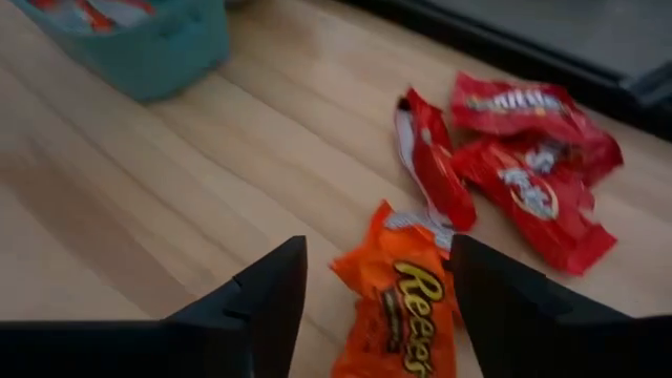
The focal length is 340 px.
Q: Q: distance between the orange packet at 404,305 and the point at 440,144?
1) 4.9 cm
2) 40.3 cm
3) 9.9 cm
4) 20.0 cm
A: 3
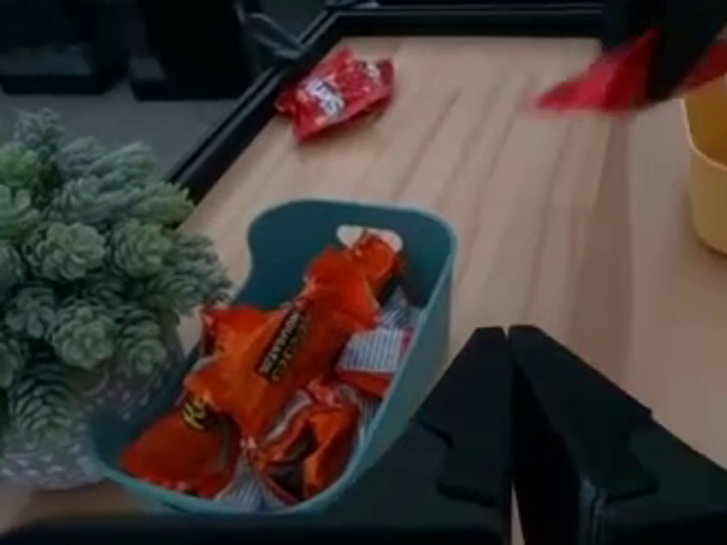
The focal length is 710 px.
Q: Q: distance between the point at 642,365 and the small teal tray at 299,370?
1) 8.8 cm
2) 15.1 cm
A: 2
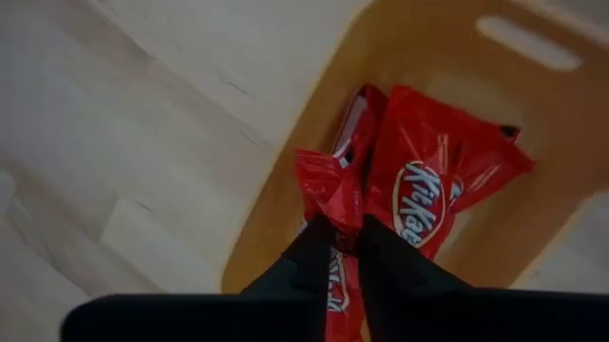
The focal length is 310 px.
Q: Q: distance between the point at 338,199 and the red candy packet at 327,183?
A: 0.7 cm.
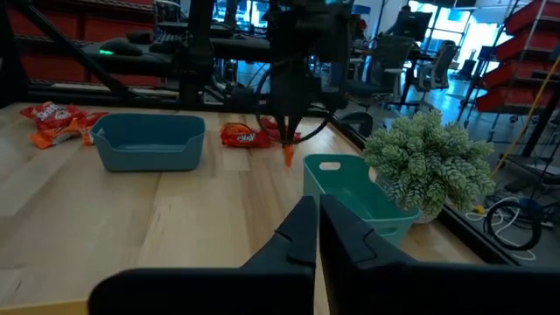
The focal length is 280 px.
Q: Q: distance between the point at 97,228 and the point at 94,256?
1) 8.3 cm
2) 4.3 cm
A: 2
